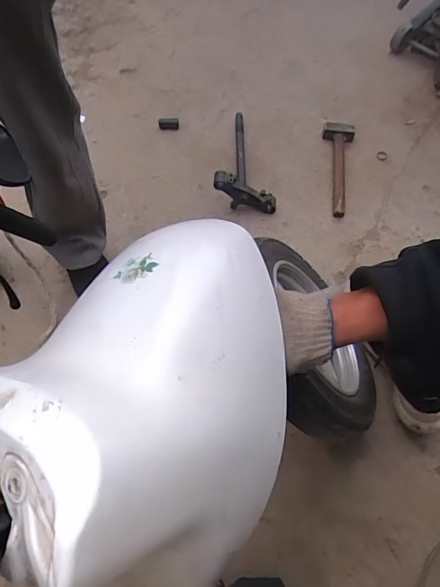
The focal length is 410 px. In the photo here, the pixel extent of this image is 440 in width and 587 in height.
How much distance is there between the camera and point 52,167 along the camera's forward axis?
2.238 feet

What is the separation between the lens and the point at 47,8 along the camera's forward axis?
1.804 feet

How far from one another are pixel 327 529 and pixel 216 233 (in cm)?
62.5

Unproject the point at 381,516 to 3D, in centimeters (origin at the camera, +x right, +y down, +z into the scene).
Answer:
(30.2, 41.7, 77.4)

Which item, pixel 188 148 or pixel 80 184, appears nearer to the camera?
pixel 80 184

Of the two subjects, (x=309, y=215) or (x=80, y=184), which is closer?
(x=80, y=184)

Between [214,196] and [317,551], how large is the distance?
882mm

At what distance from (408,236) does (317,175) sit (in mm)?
313

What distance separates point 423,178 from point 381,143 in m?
0.17

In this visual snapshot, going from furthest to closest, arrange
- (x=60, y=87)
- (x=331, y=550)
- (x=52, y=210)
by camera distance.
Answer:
(x=52, y=210), (x=331, y=550), (x=60, y=87)

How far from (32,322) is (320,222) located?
2.524 feet

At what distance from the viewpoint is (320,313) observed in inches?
16.73

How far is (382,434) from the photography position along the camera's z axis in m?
0.84

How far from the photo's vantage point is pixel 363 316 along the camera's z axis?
0.42 meters

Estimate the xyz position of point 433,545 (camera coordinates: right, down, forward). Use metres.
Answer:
(0.386, 0.455, 0.748)

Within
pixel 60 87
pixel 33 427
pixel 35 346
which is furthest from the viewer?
pixel 35 346

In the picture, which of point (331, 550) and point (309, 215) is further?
point (309, 215)

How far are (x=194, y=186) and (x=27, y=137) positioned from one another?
2.116ft

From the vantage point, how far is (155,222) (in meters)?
1.17

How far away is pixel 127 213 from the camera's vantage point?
1.13 meters

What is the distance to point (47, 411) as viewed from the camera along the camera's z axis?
24.6cm

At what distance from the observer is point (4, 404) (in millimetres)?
261

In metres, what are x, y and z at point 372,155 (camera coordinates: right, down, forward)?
(0.470, -0.423, 1.272)
